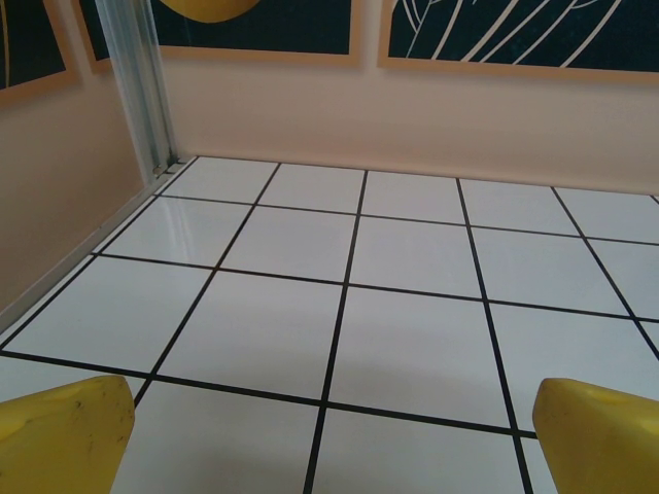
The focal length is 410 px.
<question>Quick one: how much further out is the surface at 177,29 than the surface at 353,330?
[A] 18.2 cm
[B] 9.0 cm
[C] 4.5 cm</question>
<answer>[A] 18.2 cm</answer>
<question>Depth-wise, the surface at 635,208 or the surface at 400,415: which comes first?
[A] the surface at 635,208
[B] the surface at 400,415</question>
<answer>[B] the surface at 400,415</answer>
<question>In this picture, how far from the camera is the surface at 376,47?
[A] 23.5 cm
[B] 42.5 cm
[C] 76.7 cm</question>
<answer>[B] 42.5 cm</answer>
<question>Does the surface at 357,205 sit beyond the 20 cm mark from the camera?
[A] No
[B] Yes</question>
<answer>[B] Yes</answer>
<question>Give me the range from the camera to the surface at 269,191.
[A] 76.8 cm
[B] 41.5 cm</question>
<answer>[B] 41.5 cm</answer>
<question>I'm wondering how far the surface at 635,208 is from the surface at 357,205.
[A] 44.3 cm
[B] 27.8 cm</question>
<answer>[B] 27.8 cm</answer>
